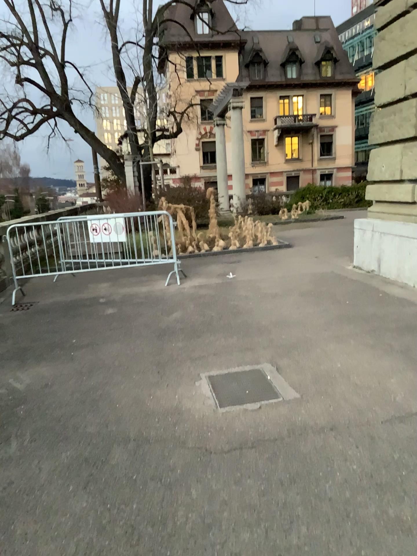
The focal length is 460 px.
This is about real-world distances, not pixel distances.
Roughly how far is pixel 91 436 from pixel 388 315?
315cm

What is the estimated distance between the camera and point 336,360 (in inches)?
142

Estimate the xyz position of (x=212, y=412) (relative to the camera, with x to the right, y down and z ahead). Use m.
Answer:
(0.03, 0.91, 2.97)

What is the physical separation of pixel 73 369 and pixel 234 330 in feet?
5.20

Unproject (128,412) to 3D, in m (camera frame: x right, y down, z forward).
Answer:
(-0.53, 0.94, 3.08)

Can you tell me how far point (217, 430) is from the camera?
9.03ft

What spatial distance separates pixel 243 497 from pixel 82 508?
76cm

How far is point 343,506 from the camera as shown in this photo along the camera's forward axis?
2.02 m

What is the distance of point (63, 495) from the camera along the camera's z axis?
2.28m

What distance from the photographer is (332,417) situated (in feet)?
9.09

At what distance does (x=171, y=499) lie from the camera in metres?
2.16

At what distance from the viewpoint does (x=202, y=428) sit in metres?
2.79

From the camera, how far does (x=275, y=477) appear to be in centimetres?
225

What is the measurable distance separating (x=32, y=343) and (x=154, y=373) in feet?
5.74

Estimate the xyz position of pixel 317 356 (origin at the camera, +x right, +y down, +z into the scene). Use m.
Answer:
(0.89, 0.68, 3.74)

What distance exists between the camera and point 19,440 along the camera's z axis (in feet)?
9.36

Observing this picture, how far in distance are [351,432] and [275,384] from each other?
0.78 m
